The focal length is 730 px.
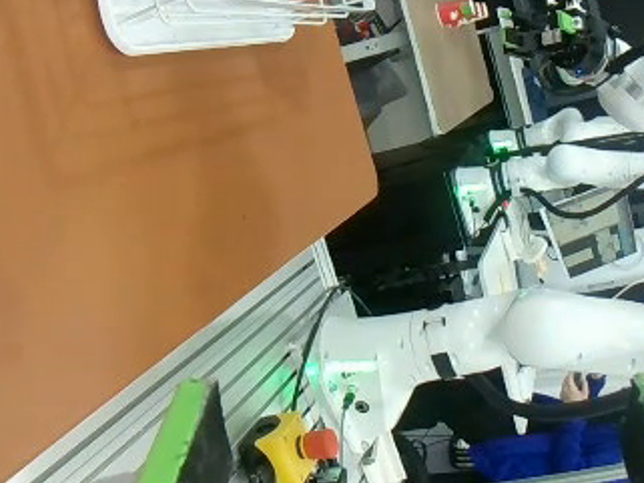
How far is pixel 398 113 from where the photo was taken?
2.838 meters

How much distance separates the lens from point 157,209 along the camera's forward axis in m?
0.658

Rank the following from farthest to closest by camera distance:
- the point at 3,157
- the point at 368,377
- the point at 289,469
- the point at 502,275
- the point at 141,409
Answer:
the point at 502,275, the point at 368,377, the point at 289,469, the point at 141,409, the point at 3,157

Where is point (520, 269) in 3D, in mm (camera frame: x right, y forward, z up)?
(691, 2479, -103)

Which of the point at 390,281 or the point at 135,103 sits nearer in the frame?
the point at 135,103

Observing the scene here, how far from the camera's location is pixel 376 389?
1055mm

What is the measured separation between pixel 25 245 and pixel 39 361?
0.083 meters

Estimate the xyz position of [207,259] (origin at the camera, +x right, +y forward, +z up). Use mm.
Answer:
(-114, 721, -19)

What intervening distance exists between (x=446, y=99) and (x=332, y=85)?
3.550ft

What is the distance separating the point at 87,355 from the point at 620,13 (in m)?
4.587

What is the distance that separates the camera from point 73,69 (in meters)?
0.579

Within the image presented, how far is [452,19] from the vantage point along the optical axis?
2.323 metres

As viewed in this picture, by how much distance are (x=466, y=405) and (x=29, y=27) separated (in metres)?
2.207

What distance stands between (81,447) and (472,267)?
164.7 centimetres

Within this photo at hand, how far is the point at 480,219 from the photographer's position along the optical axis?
7.089 ft

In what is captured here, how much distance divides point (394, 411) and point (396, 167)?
4.483 ft

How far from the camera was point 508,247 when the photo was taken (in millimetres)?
2355

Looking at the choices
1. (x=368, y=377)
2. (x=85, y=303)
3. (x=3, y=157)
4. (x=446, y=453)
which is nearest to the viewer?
(x=3, y=157)

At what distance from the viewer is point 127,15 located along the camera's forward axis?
65.8 centimetres

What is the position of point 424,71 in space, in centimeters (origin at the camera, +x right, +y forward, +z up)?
(28.1, 198.3, 47.7)

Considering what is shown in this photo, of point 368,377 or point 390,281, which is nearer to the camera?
point 368,377

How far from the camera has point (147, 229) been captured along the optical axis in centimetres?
63.8

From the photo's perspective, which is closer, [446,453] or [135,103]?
[135,103]
